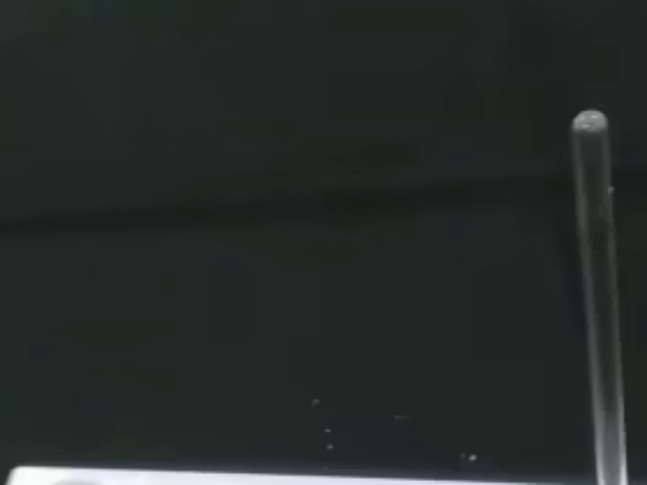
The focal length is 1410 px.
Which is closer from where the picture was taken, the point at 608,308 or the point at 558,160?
the point at 608,308

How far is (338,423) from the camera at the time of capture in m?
0.581

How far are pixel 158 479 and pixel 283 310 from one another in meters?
0.177

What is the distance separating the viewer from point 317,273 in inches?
25.30

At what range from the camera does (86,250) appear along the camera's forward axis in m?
0.668

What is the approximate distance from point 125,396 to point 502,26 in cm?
30.0

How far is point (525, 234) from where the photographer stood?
647 millimetres

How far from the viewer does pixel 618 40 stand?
744 millimetres

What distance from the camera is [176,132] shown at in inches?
28.48

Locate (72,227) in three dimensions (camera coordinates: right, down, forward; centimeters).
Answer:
(-11.6, -0.7, 68.1)

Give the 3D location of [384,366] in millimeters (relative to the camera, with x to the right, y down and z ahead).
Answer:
(26, 53, 600)

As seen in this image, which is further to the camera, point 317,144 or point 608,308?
point 317,144

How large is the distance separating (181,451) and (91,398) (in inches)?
2.00

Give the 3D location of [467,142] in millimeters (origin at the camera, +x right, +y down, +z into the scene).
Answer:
(71, -50, 697)

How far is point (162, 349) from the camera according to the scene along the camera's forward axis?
0.619 m

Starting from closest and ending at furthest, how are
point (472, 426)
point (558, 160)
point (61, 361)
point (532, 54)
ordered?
point (472, 426), point (61, 361), point (558, 160), point (532, 54)

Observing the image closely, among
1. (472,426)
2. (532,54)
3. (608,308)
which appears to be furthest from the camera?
(532,54)

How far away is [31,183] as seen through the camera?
70.5cm

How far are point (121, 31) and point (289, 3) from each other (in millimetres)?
93

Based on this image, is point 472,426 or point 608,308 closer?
point 608,308

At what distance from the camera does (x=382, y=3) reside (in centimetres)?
78.7

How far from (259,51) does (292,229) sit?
0.464ft

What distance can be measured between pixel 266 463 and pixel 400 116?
0.721 ft
